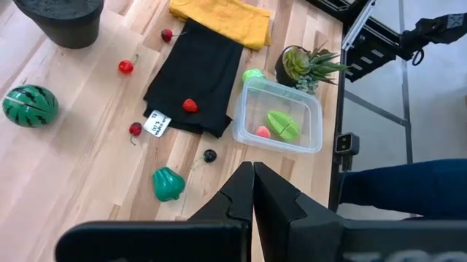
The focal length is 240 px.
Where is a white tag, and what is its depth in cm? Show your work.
Location: (157, 121)
Opposite edges: (151, 133), (162, 114)
Size in pixels = √((162 − 151)² + (133 − 114)²) = 22 px
Actual size ≈ 4.2 cm
Depth = focal length × actual size / size in pixels = 240 × 4.2 / 22 = 45.8 cm
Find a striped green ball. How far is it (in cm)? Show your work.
Location: (30, 101)
Opposite edges: (30, 85), (30, 126)
Size in pixels = 126 − 85 = 41 px
Actual size ≈ 5.9 cm
Depth = focal length × actual size / size in pixels = 240 × 5.9 / 41 = 34.5 cm
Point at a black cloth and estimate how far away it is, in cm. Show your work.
Location: (195, 76)
Opposite edges: (163, 65), (228, 98)
Size in pixels = √((228 − 163)² + (98 − 65)²) = 73 px
Actual size ≈ 14.7 cm
Depth = focal length × actual size / size in pixels = 240 × 14.7 / 73 = 48.3 cm
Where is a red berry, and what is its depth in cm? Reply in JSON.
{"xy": [190, 106], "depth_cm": 44.9}
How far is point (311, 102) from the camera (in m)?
0.491
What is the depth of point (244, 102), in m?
0.423
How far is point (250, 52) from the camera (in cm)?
57.1
